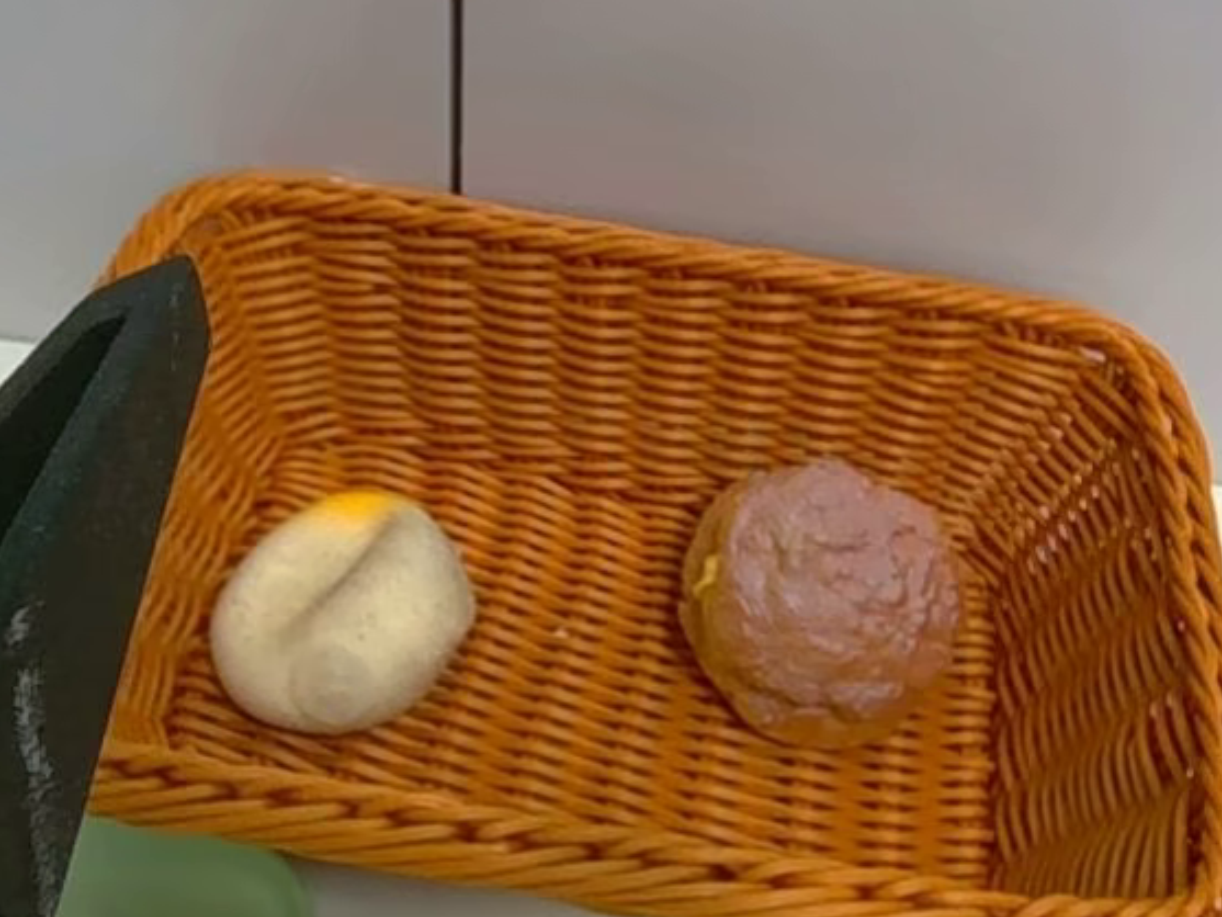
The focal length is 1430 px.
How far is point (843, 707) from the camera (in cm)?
36.5
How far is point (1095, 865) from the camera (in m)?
0.326
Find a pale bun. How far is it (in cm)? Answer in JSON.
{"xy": [343, 608], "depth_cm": 36.0}
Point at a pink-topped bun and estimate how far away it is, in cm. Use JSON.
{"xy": [826, 595], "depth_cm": 35.6}
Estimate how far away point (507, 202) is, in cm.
42.4
